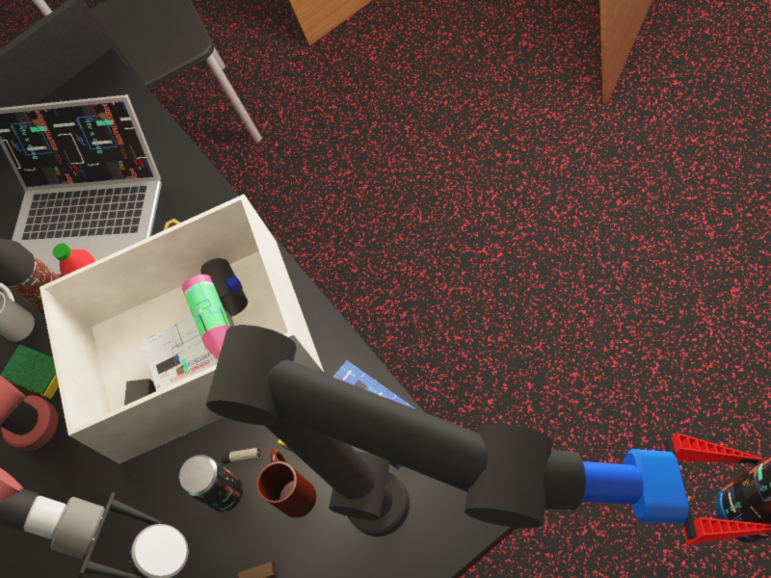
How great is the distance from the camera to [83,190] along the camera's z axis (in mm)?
1904

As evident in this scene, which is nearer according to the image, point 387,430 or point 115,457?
point 387,430

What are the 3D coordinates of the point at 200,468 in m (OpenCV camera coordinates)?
(-0.293, 0.285, 1.440)

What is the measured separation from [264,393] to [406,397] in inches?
25.68

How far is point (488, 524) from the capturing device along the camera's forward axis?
1.421m

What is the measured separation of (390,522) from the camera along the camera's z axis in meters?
1.421

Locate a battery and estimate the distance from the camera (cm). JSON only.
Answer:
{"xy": [240, 456], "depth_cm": 154.8}

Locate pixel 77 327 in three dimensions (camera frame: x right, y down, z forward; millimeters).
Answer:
(-571, 71, 1684)

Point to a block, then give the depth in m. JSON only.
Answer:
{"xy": [259, 571], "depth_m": 1.451}

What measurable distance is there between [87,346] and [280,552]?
0.545m

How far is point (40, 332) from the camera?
1781mm

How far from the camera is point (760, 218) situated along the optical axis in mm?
2544

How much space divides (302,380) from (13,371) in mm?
1006

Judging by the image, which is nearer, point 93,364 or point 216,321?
point 216,321

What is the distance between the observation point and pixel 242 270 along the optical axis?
1.734 meters

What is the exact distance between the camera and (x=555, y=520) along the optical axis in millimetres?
2306

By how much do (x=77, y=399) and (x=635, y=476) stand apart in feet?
3.255

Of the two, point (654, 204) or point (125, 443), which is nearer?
point (125, 443)

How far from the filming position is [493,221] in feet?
8.973
